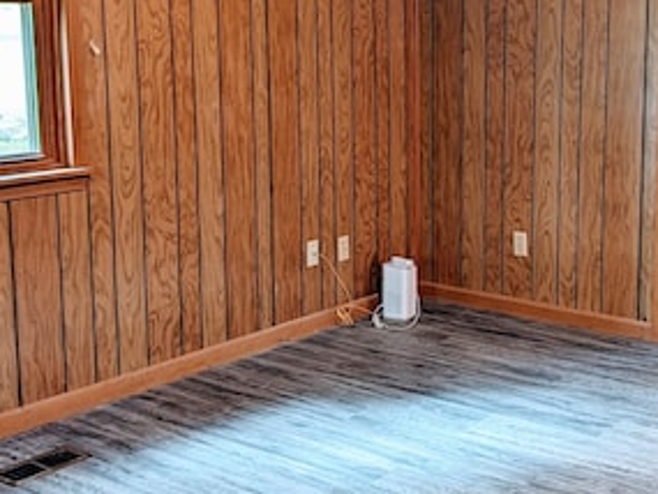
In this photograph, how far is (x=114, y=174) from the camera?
3891mm

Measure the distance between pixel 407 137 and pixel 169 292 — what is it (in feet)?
5.00

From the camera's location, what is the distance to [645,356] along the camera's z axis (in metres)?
4.31

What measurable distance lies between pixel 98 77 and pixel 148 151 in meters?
0.34

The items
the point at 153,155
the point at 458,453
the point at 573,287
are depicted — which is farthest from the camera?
the point at 573,287

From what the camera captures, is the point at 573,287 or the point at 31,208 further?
the point at 573,287

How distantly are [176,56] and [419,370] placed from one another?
1503mm

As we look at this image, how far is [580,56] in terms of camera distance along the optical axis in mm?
4571

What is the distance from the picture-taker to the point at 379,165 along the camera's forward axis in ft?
16.4

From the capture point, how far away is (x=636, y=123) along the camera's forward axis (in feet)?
14.6

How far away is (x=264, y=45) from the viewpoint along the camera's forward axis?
14.3 ft

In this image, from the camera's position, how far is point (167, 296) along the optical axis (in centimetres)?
415

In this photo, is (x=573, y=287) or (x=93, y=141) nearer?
(x=93, y=141)

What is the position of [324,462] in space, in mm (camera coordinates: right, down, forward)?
(-10, 659, 3351)

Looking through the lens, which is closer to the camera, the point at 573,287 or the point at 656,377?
the point at 656,377

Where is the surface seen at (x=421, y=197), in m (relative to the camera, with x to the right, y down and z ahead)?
(0.45, -0.24, 5.21)

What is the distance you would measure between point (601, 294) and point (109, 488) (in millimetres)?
2382

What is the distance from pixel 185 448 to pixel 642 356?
1913 millimetres

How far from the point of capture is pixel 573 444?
3.41 metres

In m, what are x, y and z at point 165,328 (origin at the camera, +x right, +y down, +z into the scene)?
(-0.61, 0.31, 4.16)

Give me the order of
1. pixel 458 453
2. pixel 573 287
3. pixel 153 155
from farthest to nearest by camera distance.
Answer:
pixel 573 287 > pixel 153 155 > pixel 458 453

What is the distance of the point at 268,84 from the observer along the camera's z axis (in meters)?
4.41

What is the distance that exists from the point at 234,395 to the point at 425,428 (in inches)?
30.3
